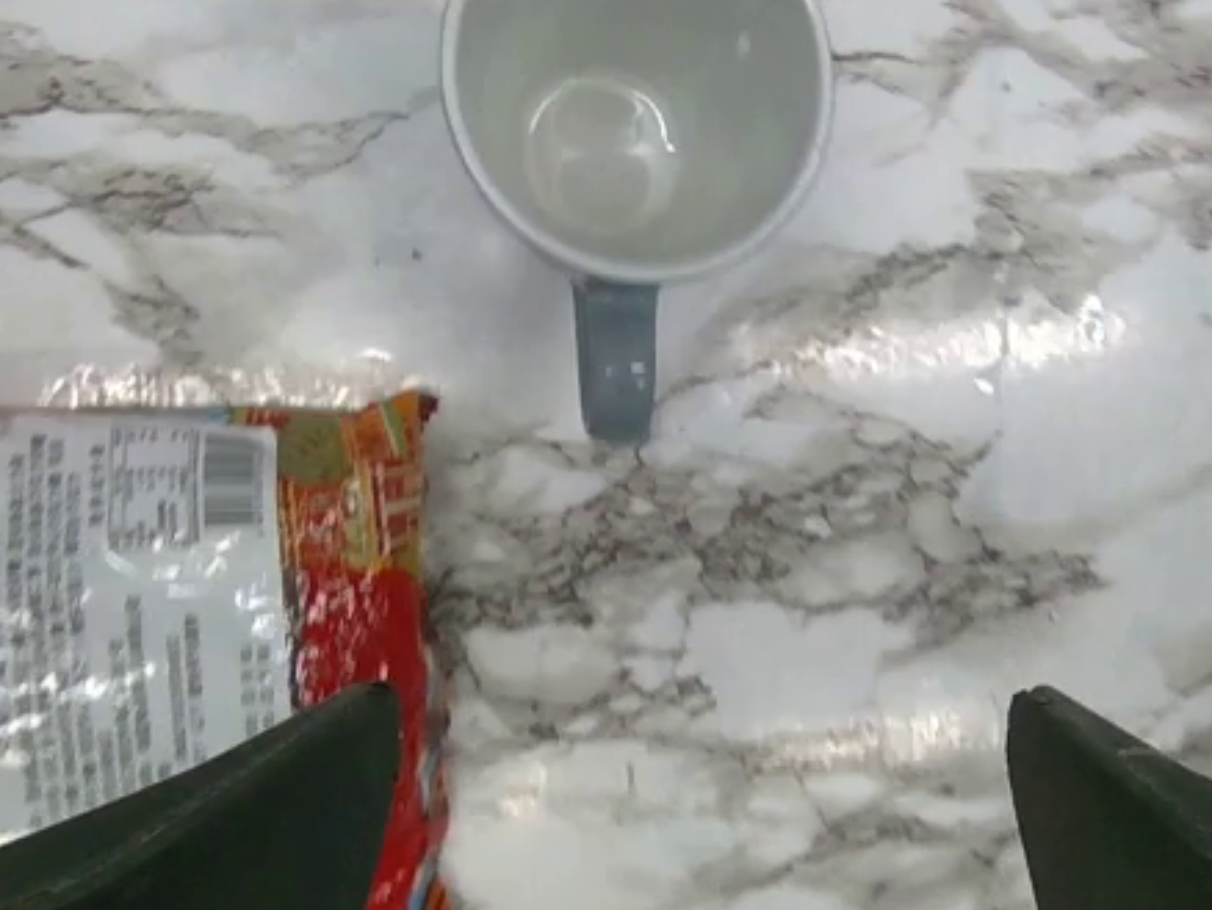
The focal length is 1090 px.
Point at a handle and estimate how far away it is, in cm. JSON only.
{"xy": [612, 313], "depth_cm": 21.3}
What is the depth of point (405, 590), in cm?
25.3
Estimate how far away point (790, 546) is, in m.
0.301
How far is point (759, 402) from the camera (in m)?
0.292
